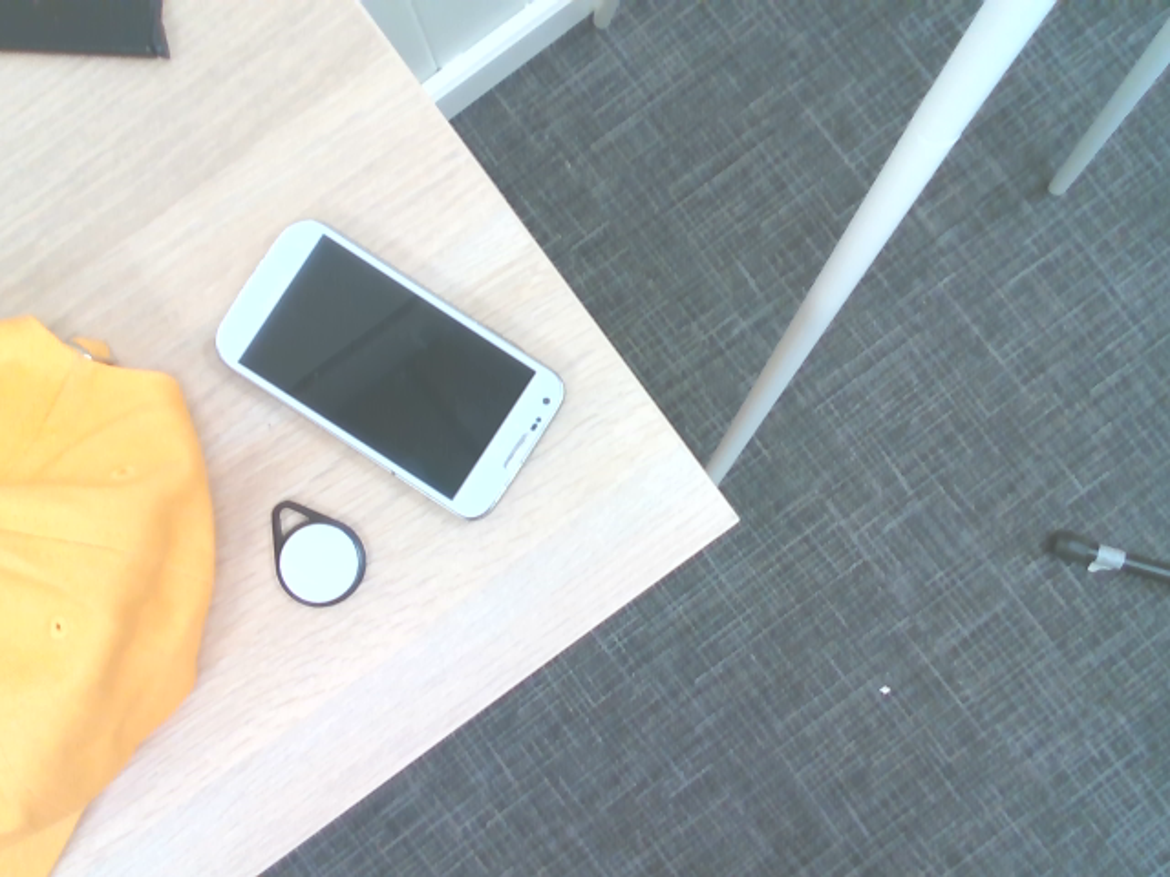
the white phone @ [388, 364] physical width:
7 centimetres
the white phone @ [388, 364]/the cap @ [94, 603] farther from lens:
The white phone
estimated depth of the round key fob @ [320, 554]:
47 centimetres
est. distance the cap @ [94, 603] to the round key fob @ [320, 554]:
9 centimetres
true length of the white phone @ [388, 364]:
14 centimetres
